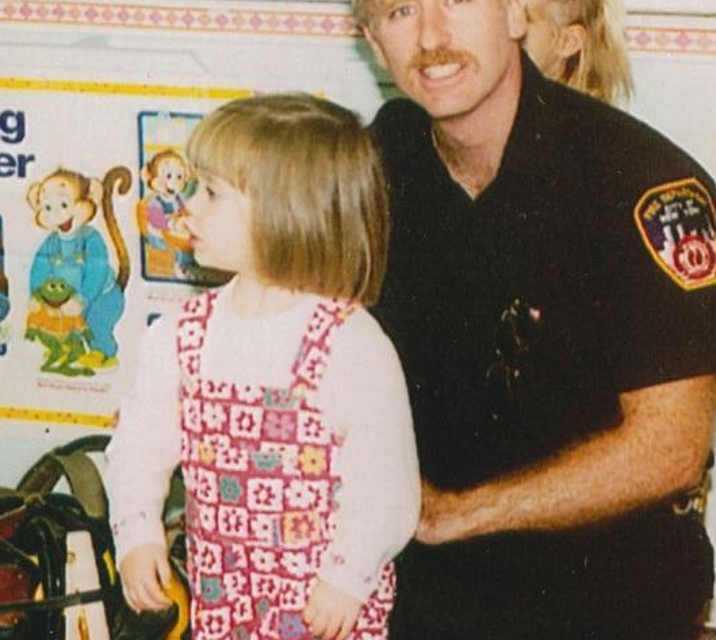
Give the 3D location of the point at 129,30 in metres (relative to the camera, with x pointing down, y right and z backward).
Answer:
(-0.34, -0.27, -2.03)

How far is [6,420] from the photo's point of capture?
2268mm

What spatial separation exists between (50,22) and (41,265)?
307 mm

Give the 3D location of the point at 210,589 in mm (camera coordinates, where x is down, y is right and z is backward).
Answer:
(246, -135, -1615)

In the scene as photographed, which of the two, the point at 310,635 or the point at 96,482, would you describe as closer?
the point at 310,635

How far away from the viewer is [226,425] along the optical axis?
1.57 meters

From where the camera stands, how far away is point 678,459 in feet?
5.55

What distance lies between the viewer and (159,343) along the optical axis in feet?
5.30

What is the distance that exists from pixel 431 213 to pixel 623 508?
13.7 inches

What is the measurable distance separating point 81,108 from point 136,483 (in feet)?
2.07

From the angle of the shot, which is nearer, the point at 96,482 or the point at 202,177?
the point at 202,177

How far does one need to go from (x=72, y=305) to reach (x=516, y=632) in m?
0.73

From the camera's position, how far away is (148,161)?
2081 mm

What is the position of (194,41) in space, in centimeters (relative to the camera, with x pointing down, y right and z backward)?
(-32, -19, -202)

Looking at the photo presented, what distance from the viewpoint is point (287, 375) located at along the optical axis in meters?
1.56

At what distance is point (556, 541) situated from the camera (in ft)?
5.70

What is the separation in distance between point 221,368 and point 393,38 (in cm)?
36

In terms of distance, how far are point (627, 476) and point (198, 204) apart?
19.3 inches

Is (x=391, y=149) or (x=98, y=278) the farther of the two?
(x=98, y=278)

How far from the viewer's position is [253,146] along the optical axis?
154cm

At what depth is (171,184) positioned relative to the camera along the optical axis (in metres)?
2.08
